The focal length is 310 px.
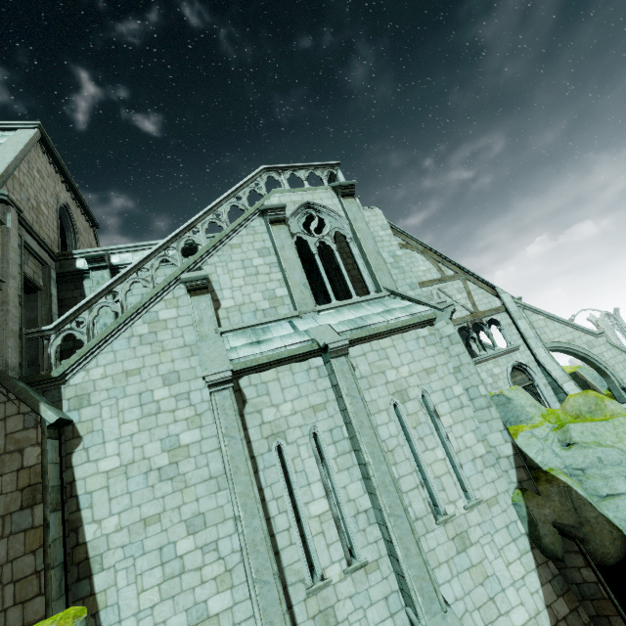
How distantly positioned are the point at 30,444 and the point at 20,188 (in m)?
9.04

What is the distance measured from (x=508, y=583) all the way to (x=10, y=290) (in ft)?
47.4

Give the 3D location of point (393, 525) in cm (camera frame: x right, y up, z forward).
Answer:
(181, -478, 703)

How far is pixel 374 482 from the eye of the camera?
7.29 metres

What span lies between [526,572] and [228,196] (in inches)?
558

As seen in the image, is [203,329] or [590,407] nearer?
[203,329]

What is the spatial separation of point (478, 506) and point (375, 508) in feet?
9.70

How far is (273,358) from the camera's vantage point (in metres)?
8.38

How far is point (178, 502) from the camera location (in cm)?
762

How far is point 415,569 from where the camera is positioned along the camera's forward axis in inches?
267

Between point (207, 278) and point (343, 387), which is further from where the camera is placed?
point (207, 278)

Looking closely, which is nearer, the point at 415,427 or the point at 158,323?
the point at 415,427

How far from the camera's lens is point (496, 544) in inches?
309

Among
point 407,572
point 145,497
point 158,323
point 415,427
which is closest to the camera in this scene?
point 407,572

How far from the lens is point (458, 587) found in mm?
7254

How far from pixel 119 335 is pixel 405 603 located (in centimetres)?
971

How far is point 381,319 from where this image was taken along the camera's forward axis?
31.8ft

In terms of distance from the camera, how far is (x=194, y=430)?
8336 mm

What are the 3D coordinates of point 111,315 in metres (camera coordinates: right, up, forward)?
(-7.26, -0.09, 11.31)

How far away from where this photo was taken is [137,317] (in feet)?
30.2

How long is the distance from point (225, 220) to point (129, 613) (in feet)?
35.3

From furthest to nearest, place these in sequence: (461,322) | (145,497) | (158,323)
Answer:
(461,322)
(158,323)
(145,497)

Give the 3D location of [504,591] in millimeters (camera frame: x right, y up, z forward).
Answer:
(4508, -6560, 7379)
